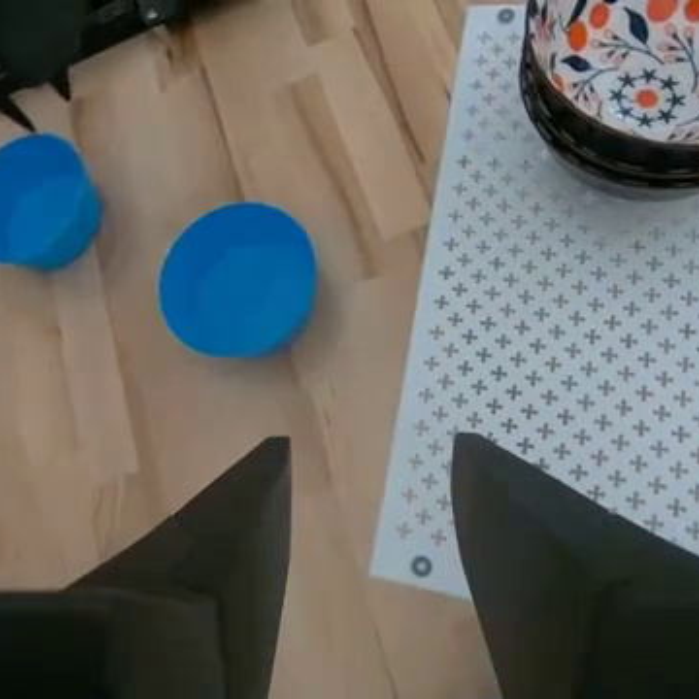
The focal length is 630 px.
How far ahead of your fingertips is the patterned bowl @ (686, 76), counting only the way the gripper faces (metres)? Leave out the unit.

0.210

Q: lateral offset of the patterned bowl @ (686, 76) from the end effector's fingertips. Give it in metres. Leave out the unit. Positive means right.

0.156

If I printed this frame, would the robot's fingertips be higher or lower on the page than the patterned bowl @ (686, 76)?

lower

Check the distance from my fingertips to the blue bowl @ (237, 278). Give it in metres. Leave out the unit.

0.402

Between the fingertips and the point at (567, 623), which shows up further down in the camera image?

the point at (567, 623)

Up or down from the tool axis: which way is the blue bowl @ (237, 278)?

down

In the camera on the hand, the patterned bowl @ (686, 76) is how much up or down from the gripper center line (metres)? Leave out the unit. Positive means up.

0.074

